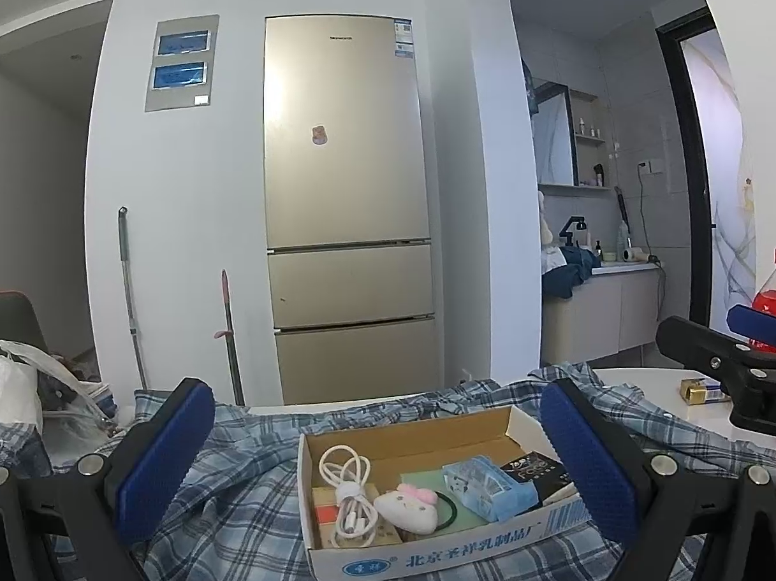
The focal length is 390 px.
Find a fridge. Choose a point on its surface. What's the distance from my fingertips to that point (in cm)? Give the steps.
Where the fingertips would meet: at (377, 369), depth ≈ 13.1 cm
Fridge: at (348, 241), depth ≈ 122.0 cm
Forward = object depth - fingertip depth = 122.0 - 13.1 = 108.9 cm
Right of the fingertips ≈ -9.3 cm
Down from the fingertips ≈ -11.5 cm
Distance = √(forward² + right² + down²) = √(108.9² + (-9.3)² + (-11.5)²) = 109.9 cm
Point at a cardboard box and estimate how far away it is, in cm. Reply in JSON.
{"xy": [504, 433], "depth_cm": 41.4}
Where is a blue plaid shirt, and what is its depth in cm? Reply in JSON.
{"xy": [224, 560], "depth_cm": 22.1}
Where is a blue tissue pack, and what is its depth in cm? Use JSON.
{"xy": [483, 488], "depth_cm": 24.5}
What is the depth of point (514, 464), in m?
0.293
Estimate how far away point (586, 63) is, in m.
1.988
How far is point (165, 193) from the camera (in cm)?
153.3
